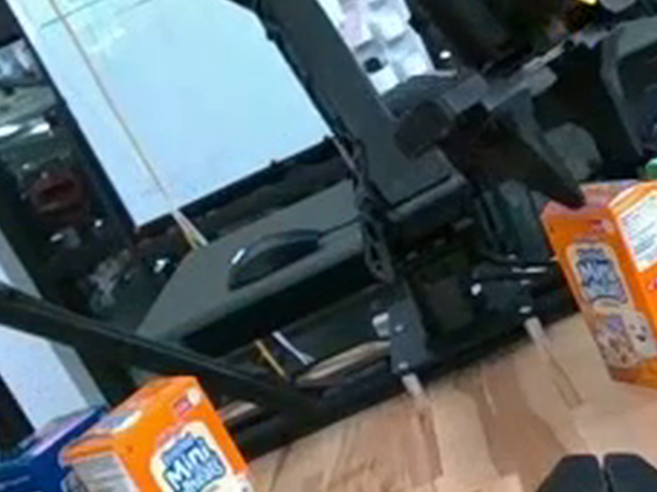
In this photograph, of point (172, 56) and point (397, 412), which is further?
point (172, 56)

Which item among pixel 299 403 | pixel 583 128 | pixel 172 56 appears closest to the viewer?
pixel 583 128

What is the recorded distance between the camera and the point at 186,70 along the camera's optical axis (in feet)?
9.83

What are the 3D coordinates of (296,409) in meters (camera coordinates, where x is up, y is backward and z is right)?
(-0.135, -0.788, -0.023)

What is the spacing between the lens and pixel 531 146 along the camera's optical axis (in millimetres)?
510

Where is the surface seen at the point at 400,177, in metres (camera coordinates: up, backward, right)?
(0.051, -0.730, 0.058)

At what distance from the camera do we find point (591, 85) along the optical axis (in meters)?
0.56

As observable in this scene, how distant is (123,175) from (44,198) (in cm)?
24.1

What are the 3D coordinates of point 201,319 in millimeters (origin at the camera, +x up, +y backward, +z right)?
(-89, -1155, -143)

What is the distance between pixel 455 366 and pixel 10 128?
8.383 feet

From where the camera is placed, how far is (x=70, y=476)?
1.949 feet

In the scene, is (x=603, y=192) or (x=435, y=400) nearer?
(x=603, y=192)

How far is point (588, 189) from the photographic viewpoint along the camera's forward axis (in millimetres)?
561

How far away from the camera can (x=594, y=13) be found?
551 millimetres

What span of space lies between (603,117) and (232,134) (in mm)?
2506

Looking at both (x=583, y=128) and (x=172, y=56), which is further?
(x=172, y=56)

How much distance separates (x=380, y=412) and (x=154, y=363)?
7.35 inches

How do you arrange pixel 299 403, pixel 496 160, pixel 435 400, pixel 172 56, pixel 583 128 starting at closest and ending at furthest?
pixel 496 160 < pixel 583 128 < pixel 435 400 < pixel 299 403 < pixel 172 56

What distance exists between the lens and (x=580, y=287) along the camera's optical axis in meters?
0.58

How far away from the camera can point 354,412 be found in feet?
2.56

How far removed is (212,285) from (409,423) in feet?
1.95

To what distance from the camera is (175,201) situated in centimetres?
301.6

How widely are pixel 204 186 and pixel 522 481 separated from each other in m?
2.58
